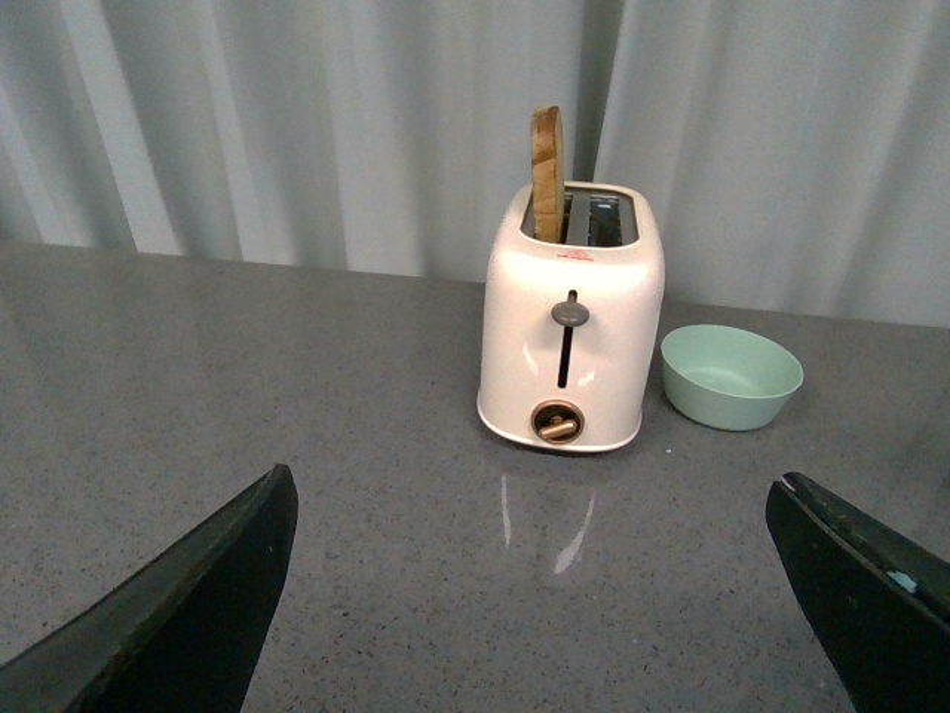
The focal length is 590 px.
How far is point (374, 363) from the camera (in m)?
0.589
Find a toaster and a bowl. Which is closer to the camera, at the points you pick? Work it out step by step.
Toaster: pixel (572, 305), depth ≈ 37.4 cm
Bowl: pixel (731, 379), depth ≈ 57.1 cm
Compare the depths: 37.4 < 57.1
Answer: toaster
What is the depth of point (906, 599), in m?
0.072
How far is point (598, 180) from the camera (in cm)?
64.2
